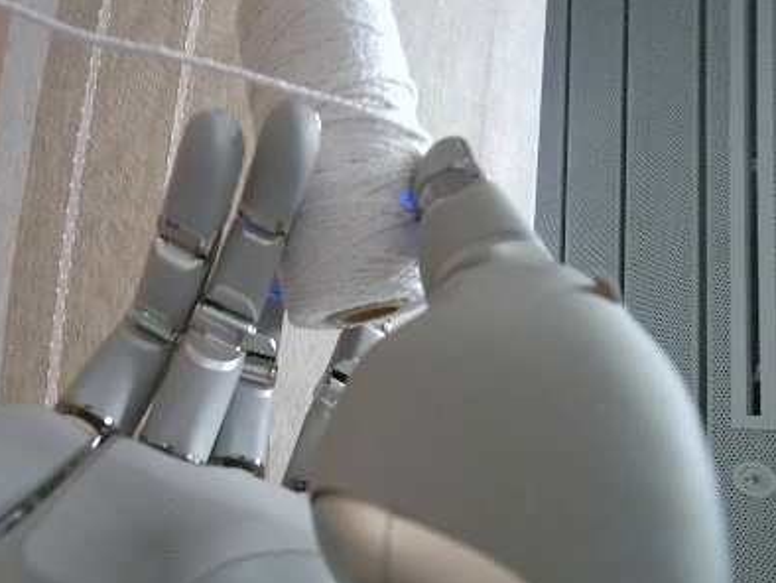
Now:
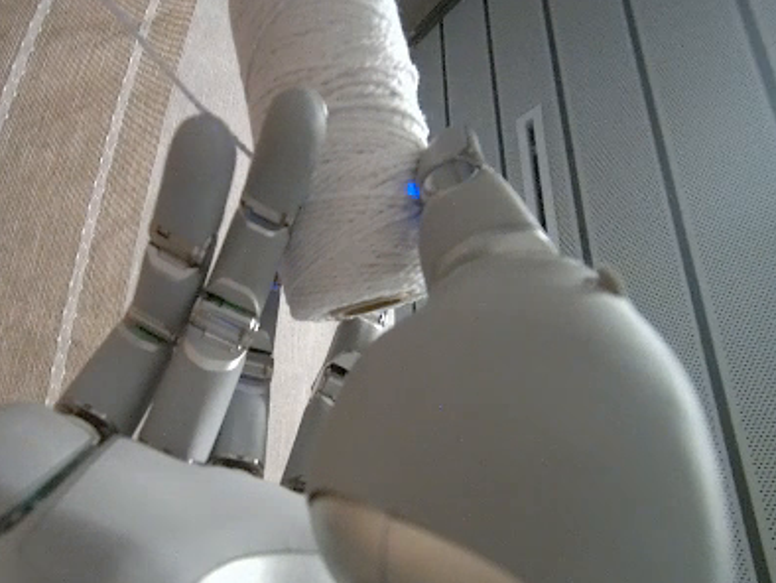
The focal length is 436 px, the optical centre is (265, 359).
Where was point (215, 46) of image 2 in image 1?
out of view
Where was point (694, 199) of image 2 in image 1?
out of view
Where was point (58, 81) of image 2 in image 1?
[223, 27]
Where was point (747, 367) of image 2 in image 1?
out of view
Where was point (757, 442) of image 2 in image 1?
out of view
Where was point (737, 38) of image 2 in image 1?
out of view
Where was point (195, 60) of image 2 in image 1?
out of view
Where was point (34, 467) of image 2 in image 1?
on the gripper
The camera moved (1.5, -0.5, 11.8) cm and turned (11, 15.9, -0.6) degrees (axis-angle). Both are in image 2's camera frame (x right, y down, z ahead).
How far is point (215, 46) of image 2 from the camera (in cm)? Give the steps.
In image 1: out of view, so can't triangulate
Estimated depth ≈ 63.3 cm
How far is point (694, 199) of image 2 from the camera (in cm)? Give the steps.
In image 1: out of view, so can't triangulate
Estimated depth ≈ 98.4 cm
